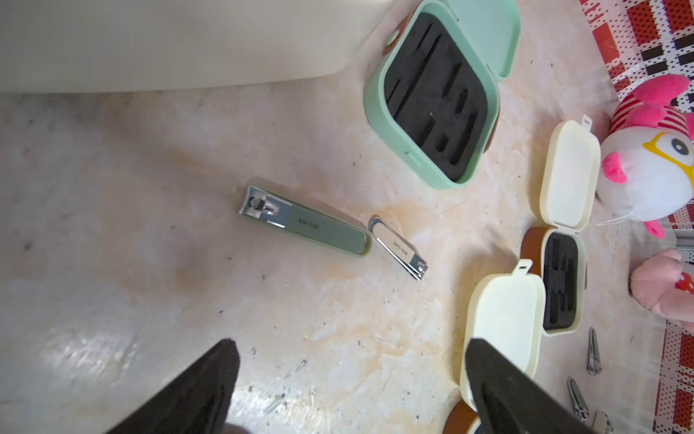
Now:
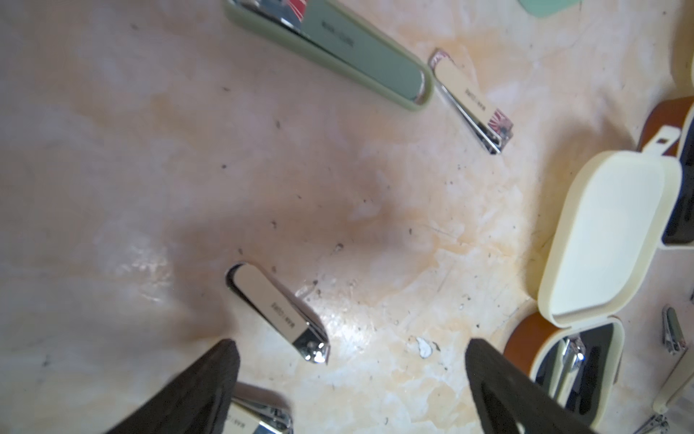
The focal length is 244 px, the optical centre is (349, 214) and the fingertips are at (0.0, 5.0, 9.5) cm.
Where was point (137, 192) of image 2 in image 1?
[152, 339]
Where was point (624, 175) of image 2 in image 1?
[505, 289]
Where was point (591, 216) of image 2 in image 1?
[488, 320]
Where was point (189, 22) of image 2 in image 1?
[210, 220]
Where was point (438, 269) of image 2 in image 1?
[382, 371]
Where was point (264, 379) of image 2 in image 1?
out of view
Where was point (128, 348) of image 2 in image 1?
out of view
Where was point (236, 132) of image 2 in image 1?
[233, 286]
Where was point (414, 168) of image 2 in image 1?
[360, 294]
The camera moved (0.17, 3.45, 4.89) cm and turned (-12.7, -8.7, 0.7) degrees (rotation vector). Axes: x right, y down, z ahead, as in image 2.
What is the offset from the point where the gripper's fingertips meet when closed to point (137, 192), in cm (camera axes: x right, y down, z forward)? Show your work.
In image 1: (152, 339)
Lens distortion: small
Corrected for the turn = (152, 339) rotated by (12.7, 8.7, -0.7) degrees = (220, 270)
Disparity in x = 220 - 137 = 83 px
Pixels from centre = 220 - 349 = -129 px
Depth = (focal length × move right - pixels from centre × move ahead) / disparity = (244 × 0.17 - (-129) × 4.89) / 83 = (41.48 - (-630.81)) / 83 = 672.29 / 83 = 8.1 cm
Right of the camera = (x - centre x) × depth / focal length = (137 - 349) × 8.1 / 244 = -7.0 cm
Down from the camera = (y - centre y) × depth / focal length = (192 - 214) × 8.1 / 244 = -0.7 cm
From the fingertips = (right, down, depth) - fingertips = (-7.0, -0.7, 8.1) - (0.0, 5.0, 9.5) = (-7.0, -5.7, -1.4) cm
Is that point where the fingertips would close? no
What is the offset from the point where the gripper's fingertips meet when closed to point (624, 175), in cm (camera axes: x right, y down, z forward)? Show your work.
In image 1: (505, 289)
Lens distortion: small
Corrected for the turn = (505, 289) rotated by (12.7, 8.7, -0.7) degrees = (555, 236)
Disparity in x = 555 - 624 = -69 px
Pixels from centre = 555 - 349 = 206 px
Depth = (focal length × move right - pixels from centre × move ahead) / disparity = (244 × 0.17 - 206 × 4.89) / (-69) = (41.48 - 1007.34) / (-69) = -965.86 / (-69) = 14.0 cm
Right of the camera = (x - centre x) × depth / focal length = (624 - 349) × 14.0 / 244 = 15.8 cm
Down from the camera = (y - centre y) × depth / focal length = (175 - 214) × 14.0 / 244 = -2.2 cm
From the fingertips = (right, down, depth) - fingertips = (15.8, -2.2, 14.0) - (0.0, 5.0, 9.5) = (15.8, -7.2, 4.5) cm
Is that point where the fingertips would close? no
